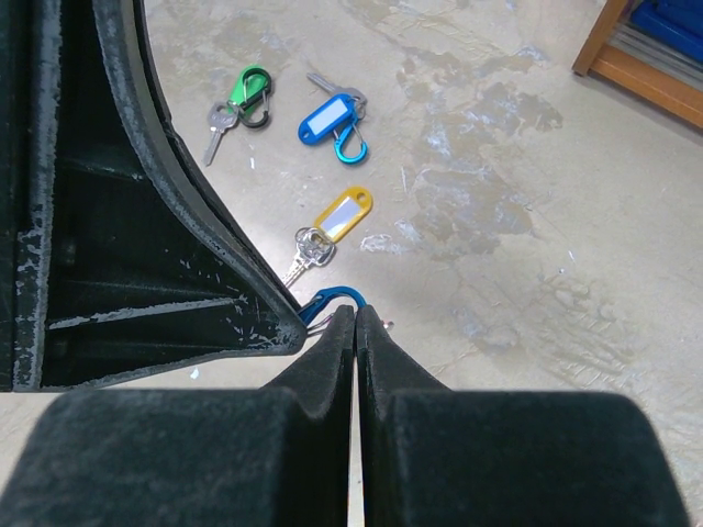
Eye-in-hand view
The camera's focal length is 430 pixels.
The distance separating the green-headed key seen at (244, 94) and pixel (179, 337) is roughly 25.6 cm.
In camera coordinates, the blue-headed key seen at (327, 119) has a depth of 31.6 cm.
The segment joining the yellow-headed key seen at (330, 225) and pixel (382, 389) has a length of 23.2 cm.
